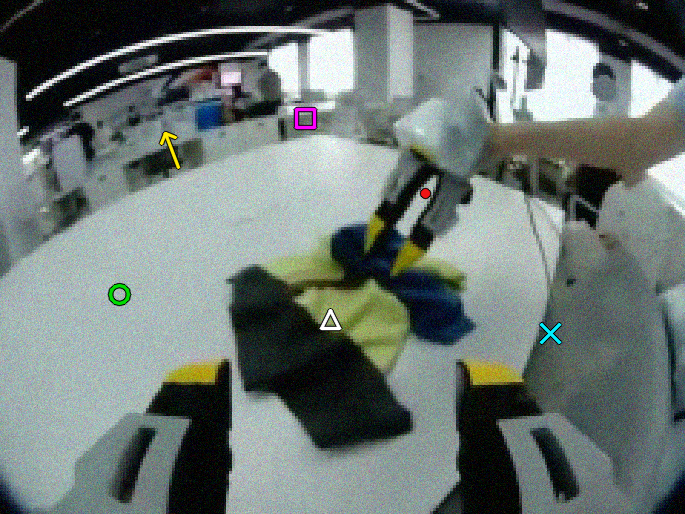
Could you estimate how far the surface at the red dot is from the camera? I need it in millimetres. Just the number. 645
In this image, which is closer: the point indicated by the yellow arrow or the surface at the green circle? surface at the green circle
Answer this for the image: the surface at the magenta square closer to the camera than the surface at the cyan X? No
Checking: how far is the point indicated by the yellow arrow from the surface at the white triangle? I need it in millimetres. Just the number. 2351
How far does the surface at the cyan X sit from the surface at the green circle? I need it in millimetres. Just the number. 708
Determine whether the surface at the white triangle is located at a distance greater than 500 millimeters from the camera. No
